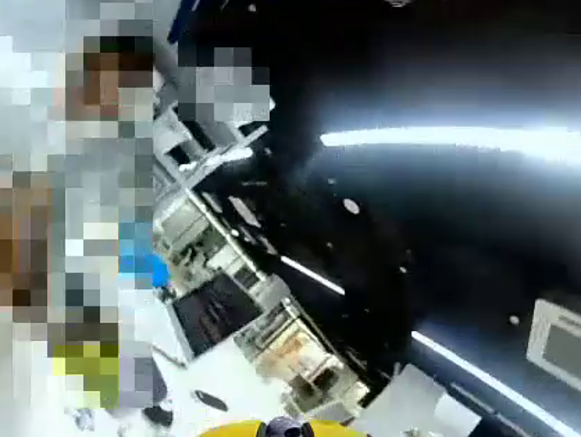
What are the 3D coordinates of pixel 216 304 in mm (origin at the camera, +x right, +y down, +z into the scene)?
(-223, 249, 826)

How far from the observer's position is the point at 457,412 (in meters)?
2.859

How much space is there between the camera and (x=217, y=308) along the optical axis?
806mm

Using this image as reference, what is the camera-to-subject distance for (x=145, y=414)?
0.326m

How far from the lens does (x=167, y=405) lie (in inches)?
13.56

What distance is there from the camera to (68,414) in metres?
0.195

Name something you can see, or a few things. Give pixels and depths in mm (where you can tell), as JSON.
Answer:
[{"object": "ceiling lights", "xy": [523, 139]}, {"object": "earbud", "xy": [285, 426], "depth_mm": 97}]

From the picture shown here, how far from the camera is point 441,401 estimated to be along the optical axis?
10.304 feet

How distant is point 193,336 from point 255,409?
345 millimetres

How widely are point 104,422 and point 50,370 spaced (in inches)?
3.67

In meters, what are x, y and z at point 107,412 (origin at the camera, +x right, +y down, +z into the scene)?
(-0.238, 0.231, 0.258)

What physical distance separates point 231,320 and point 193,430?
13.67 inches

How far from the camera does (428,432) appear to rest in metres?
2.793

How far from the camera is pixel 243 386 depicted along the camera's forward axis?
95.1cm
